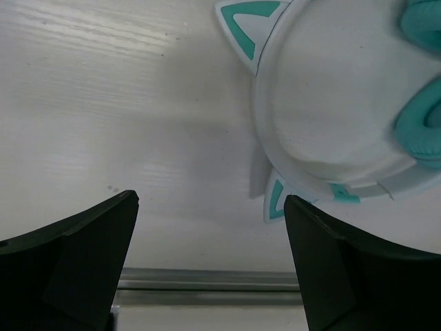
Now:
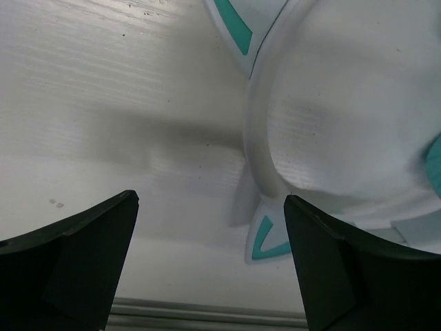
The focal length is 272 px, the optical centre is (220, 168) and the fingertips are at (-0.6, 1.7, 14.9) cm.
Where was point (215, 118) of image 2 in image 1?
[232, 110]
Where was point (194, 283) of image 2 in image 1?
[223, 249]
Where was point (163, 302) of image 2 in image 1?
[198, 271]
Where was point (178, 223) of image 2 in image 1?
[207, 198]
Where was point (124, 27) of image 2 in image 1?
[162, 49]
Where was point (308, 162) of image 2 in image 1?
[306, 139]
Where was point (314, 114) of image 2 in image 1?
[305, 102]
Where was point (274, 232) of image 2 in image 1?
[285, 194]
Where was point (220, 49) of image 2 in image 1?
[233, 58]
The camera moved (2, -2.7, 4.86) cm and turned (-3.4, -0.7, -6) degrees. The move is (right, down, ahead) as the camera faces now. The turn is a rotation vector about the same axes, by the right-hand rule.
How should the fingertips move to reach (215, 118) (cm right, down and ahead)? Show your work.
In image 1: (232, 110)
Lens distortion: small
Without the rotation = (232, 110) rotated by (3.4, 0.7, 6) degrees = (242, 95)
Shift in x = 242 − 215 = 27 px
Pixels from centre = 242 − 220 = 22 px
Depth = (focal length × move right − pixels from centre × move ahead) ÷ shift = (272 × 2 − 22 × 4.86) ÷ 27 = (544 − 106.92) ÷ 27 = 437.08 ÷ 27 = 16.2 cm
Right of the camera = (x − centre x) × depth ÷ focal length = (215 − 220) × 16.2 ÷ 272 = -0.3 cm
Down from the camera = (y − centre y) × depth ÷ focal length = (118 − 168) × 16.2 ÷ 272 = -3.0 cm
From the fingertips = (right, down, depth) − fingertips = (-0.3, -3.0, 16.2) − (-0.6, 1.7, 14.9) = (0.3, -4.7, 1.3) cm
Between the fingers? no
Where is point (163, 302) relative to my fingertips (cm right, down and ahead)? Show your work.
In image 1: (198, 271)
Lens distortion: small
Without the rotation = (198, 271) rotated by (3.4, 0.7, 6) degrees = (192, 250)
Shift in y = 250 − 302 = -52 px
Pixels from centre = 250 − 168 = 82 px
Depth = (focal length × move down − pixels from centre × move ahead) ÷ shift = (272 × (-2.7) − 82 × 4.86) ÷ (-52) = (-734.4 − 398.52) ÷ (-52) = -1132.92 ÷ (-52) = 21.8 cm
Right of the camera = (x − centre x) × depth ÷ focal length = (163 − 220) × 21.8 ÷ 272 = -4.6 cm
Down from the camera = (y − centre y) × depth ÷ focal length = (302 − 168) × 21.8 ÷ 272 = 10.7 cm
From the fingertips = (right, down, depth) − fingertips = (-4.6, 10.7, 21.8) − (-0.6, 1.7, 14.9) = (-4.0, 9.0, 6.9) cm
Between the fingers? no
